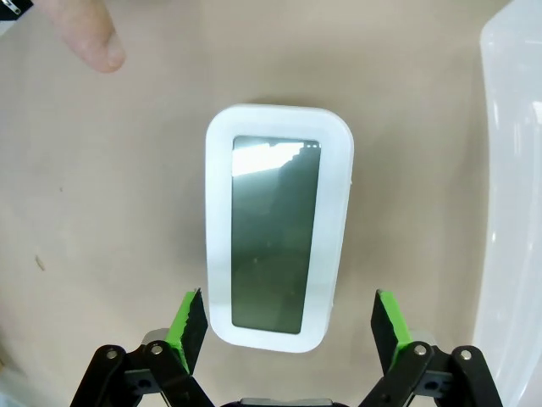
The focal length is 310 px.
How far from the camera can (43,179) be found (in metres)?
0.22

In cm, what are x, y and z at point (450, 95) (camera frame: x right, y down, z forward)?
(11.0, -7.0, 15.6)

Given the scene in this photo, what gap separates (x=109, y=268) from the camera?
0.23m

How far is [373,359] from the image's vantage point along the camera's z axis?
22.2cm

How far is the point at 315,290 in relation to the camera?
15.6 centimetres

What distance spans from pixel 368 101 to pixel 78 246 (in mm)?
253

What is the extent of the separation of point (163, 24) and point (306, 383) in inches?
11.85

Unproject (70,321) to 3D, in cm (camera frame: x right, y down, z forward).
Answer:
(-21.7, 12.0, 26.6)

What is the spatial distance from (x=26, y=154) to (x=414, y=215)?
0.32 metres

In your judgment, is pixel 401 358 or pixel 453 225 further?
pixel 453 225

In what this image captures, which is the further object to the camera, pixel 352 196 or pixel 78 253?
pixel 78 253

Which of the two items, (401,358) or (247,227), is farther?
(247,227)

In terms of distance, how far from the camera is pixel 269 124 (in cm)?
13.3

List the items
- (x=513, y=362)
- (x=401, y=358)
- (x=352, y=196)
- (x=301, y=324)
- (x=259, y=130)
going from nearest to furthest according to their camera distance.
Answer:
(x=401, y=358)
(x=259, y=130)
(x=301, y=324)
(x=352, y=196)
(x=513, y=362)

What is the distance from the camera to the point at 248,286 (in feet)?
0.53

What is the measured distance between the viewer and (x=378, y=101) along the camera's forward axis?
165 mm

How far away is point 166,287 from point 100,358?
145 mm

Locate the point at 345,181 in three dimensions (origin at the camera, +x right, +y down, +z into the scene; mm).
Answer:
(34, -13, 137)

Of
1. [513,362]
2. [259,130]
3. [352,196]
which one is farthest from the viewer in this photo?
[513,362]

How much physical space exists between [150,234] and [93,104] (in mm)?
106

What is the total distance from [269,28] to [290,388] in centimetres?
28.2

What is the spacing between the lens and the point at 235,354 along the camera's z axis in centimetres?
23.9

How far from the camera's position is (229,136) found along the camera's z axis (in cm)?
13.7
